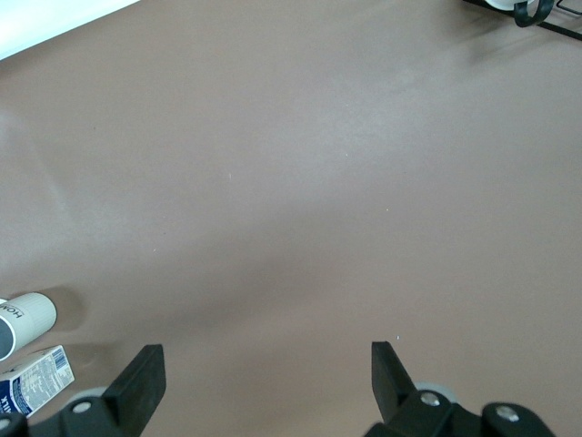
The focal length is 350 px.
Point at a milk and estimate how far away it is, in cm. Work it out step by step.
Pixel: (37, 379)
Edge pixels: (21, 364), (47, 402)
Span in pixels = √((47 - 21)² + (402 - 364)²) = 46 px
True span ≈ 7.8 cm
Depth = focal length · true span / span in pixels = 350 · 7.8 / 46 = 59.3 cm
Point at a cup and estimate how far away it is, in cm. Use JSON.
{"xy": [24, 319], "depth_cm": 56.0}
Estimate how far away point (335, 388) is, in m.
0.625
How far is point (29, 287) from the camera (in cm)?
62.7
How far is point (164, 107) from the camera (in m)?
0.571
